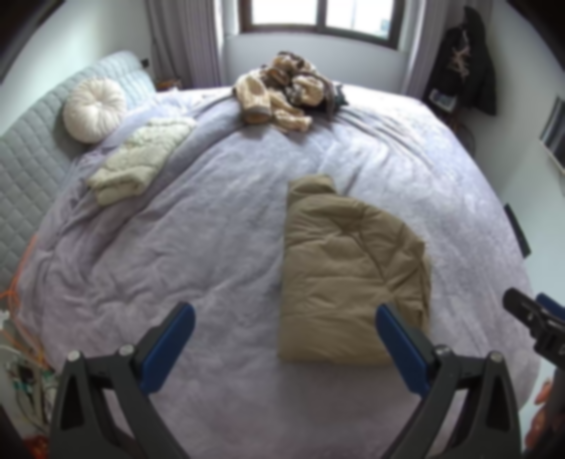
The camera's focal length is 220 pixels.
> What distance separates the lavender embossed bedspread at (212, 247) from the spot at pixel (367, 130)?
32.7 inches
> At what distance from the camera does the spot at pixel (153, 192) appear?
25.3 inches
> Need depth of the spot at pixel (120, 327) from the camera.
14.6 inches
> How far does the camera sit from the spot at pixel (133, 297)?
16.5 inches
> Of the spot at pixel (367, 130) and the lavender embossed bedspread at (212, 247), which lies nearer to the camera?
The lavender embossed bedspread at (212, 247)
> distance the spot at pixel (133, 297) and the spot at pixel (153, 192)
15.1 inches
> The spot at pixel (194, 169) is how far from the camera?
27.8 inches
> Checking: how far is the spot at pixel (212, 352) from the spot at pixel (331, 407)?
10.0 inches
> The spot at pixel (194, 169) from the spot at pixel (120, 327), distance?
22.4 inches
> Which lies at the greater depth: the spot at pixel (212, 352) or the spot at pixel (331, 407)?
The spot at pixel (212, 352)
